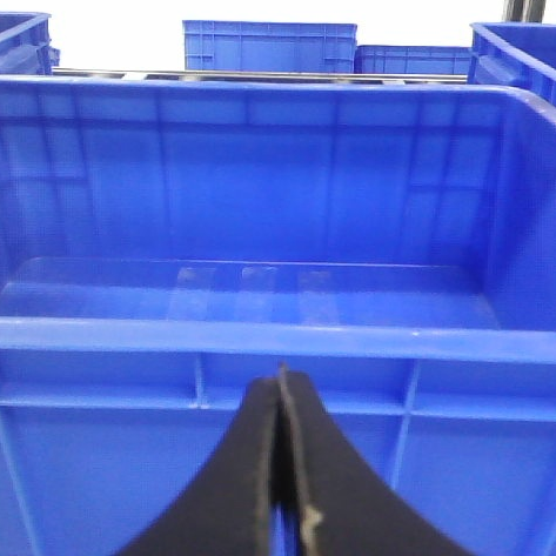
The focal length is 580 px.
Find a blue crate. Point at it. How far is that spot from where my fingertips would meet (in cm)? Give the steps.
Where the fingertips would meet: at (282, 419), depth ≈ 11.7 cm
Blue crate: at (218, 45), depth ≈ 144.0 cm
Forward = object depth - fingertip depth = 144.0 - 11.7 = 132.3 cm
Right of the fingertips ≈ -12.6 cm
Down from the fingertips ≈ -56.5 cm
Distance = √(forward² + right² + down²) = √(132.3² + (-12.6)² + (-56.5)²) = 144.4 cm
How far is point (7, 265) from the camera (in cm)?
48.5
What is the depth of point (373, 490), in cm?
7.4
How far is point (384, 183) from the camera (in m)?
0.481
